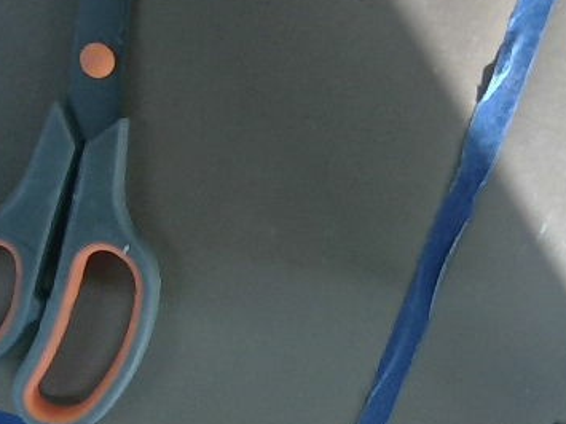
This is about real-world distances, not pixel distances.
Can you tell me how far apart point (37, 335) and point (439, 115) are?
133 mm

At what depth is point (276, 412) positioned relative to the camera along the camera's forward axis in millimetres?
222

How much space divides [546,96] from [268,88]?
0.250 ft

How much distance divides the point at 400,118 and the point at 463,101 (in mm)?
18

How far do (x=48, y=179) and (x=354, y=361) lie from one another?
103mm

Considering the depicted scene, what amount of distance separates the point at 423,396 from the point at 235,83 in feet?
0.351

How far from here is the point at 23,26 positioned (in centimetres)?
21.0

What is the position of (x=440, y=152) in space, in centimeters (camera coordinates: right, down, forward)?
(4.5, -1.7, 21.1)

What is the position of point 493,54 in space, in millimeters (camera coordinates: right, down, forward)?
(57, -43, 206)

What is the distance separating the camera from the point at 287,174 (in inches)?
8.39

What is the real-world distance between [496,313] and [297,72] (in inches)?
3.54

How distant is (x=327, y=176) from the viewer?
21.3 cm

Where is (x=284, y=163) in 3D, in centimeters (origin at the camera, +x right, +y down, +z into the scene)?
(0.0, -1.4, 21.3)

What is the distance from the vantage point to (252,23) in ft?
0.681

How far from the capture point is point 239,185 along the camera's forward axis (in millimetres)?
214

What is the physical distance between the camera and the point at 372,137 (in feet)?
0.693

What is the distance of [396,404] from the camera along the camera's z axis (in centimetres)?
22.0

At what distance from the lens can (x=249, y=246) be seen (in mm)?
216
